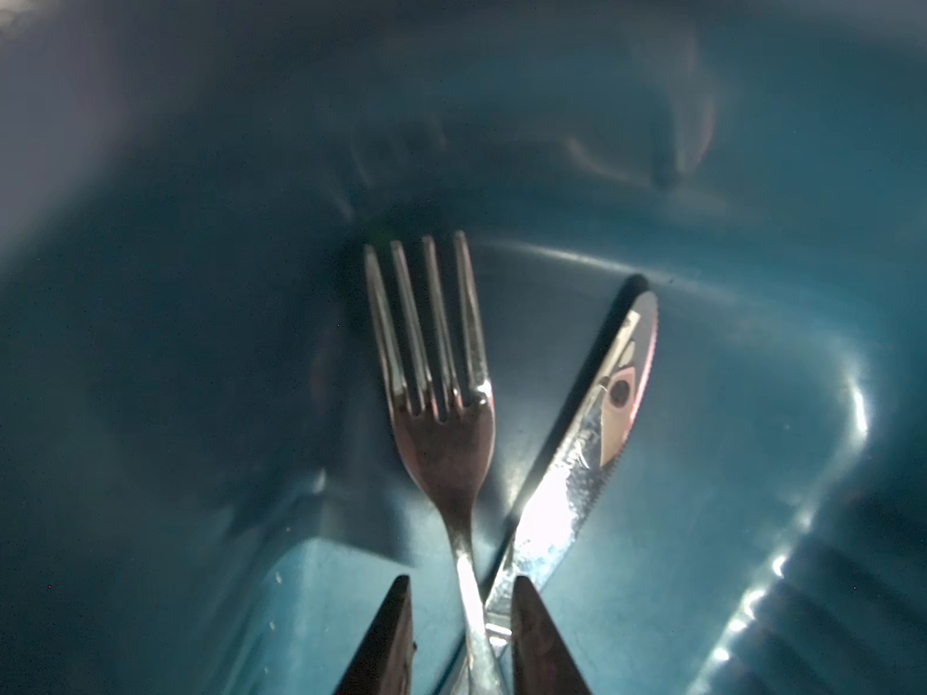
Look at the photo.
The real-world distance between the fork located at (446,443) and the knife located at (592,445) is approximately 34 mm.
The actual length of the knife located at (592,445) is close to 87 mm.
